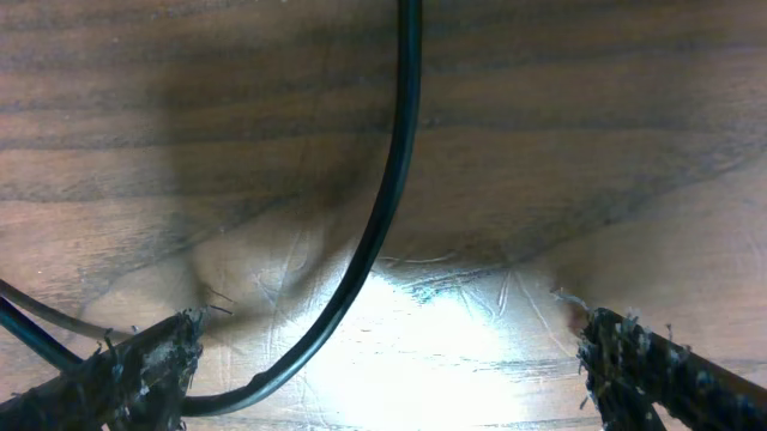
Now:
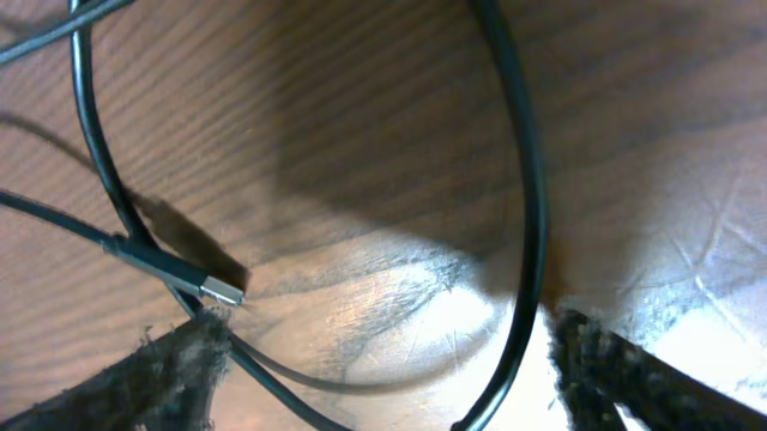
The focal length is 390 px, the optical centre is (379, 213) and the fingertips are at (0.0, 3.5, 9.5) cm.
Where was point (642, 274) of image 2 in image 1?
[410, 254]
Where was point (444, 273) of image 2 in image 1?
[230, 213]
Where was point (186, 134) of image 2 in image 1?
out of view
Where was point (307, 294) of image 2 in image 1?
[46, 206]
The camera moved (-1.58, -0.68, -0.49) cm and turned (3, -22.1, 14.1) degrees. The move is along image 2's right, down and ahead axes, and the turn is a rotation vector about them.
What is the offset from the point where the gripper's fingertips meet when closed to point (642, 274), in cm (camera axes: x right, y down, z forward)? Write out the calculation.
Match in image 1: (410, 254)
Lens distortion: small
Without the rotation = (410, 254) rotated by (-3, 22.1, -14.1) degrees = (587, 251)
Shift in x = 587 - 642 = -55 px
Pixels from centre = 587 - 379 = 208 px
Depth = (focal length * move right - pixels from centre * move ahead) / shift = (390 * (-1.58) - 208 * (-0.49)) / (-55) = (-616.2 - (-101.92)) / (-55) = -514.28 / (-55) = 9.4 cm
Right of the camera = (x - centre x) * depth / focal length = (642 - 379) * 9.4 / 390 = 6.3 cm
Down from the camera = (y - centre y) * depth / focal length = (274 - 213) * 9.4 / 390 = 1.5 cm
From the fingertips = (right, down, depth) - fingertips = (6.3, 1.5, 9.4) - (0.0, 3.5, 9.5) = (6.3, -2.0, -0.1) cm
Between the fingers? no
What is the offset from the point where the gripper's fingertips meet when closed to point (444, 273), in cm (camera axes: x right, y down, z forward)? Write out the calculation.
Match in image 1: (230, 213)
Lens distortion: small
Without the rotation = (230, 213) rotated by (-3, 22.1, -14.1) degrees = (392, 249)
Shift in x = 392 - 444 = -52 px
Pixels from centre = 392 - 379 = 13 px
Depth = (focal length * move right - pixels from centre * move ahead) / shift = (390 * (-1.58) - 13 * (-0.49)) / (-52) = (-616.2 - (-6.37)) / (-52) = -609.83 / (-52) = 11.7 cm
Right of the camera = (x - centre x) * depth / focal length = (444 - 379) * 11.7 / 390 = 1.9 cm
Down from the camera = (y - centre y) * depth / focal length = (273 - 213) * 11.7 / 390 = 1.8 cm
From the fingertips = (right, down, depth) - fingertips = (1.9, 1.8, 11.7) - (0.0, 3.5, 9.5) = (1.9, -1.7, 2.2) cm
Between the fingers? no
